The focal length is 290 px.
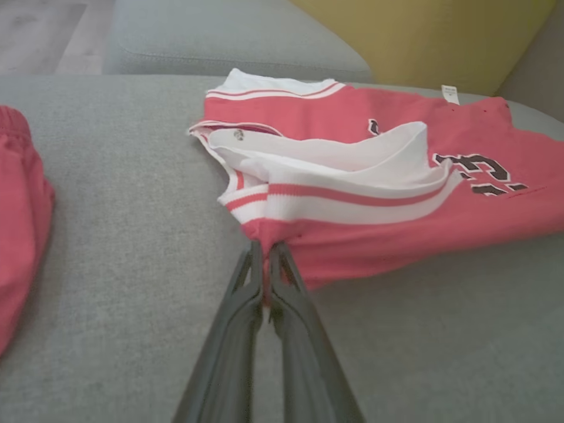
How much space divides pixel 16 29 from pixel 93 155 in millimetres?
1781

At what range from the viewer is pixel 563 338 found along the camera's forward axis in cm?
19.2

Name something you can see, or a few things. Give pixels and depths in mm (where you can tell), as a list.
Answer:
- mustard yellow cushion [417,35]: 587 mm
- small white printed label [449,94]
- grey woven sofa cushion [134,205]: 176 mm

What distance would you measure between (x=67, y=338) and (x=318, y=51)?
66.2cm

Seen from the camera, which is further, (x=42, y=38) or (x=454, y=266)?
(x=42, y=38)

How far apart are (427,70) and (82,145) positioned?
67.7cm

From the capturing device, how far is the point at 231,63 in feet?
1.695

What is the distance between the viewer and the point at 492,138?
1.011 ft

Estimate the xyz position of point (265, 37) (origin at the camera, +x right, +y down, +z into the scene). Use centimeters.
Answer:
(-3.5, -36.0, 57.8)

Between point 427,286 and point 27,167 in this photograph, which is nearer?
point 27,167

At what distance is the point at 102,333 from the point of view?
0.127 metres

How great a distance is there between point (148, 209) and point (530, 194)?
294mm

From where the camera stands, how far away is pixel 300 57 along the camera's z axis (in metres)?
0.583

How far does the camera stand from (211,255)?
165 mm

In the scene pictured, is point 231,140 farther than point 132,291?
Yes

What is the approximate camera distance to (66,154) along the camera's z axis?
0.196 m

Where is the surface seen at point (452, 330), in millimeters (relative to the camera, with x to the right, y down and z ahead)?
(99, 69, 173)

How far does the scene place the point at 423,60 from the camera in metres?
0.608
